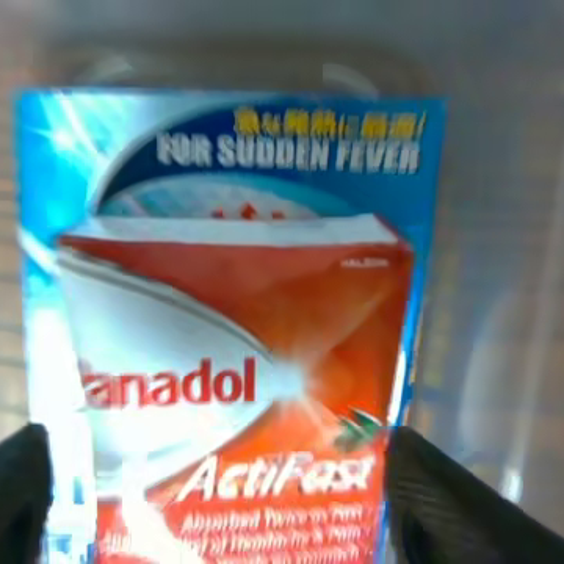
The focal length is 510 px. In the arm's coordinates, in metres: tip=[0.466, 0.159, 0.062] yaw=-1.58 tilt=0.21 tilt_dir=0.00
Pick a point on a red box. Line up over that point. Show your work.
Red box: pixel (238, 361)
Where the gripper would land: (217, 427)
Offset right in the image ~ 0.005 m
Offset up in the image ~ 0.015 m
Image right, in the arm's axes = (cos(yaw), sin(yaw)) = (cos(-1.58), sin(-1.58)) = (-0.009, -1.000)
Image up, in the arm's axes = (-sin(yaw), cos(yaw)) = (1.000, -0.009)
Move = offset right * image right + offset up * image up = 0.005 * (-0.009, -1.000) + 0.015 * (1.000, -0.009) = (0.015, -0.005) m
Goal = tip + move = (0.466, 0.159) + (0.015, -0.005) = (0.481, 0.154) m
Length of the move = sqrt(0.015**2 + (-0.005)**2) = 0.016 m
Lined up before the move (within 0.02 m)? 0.016 < 0.02, so yes
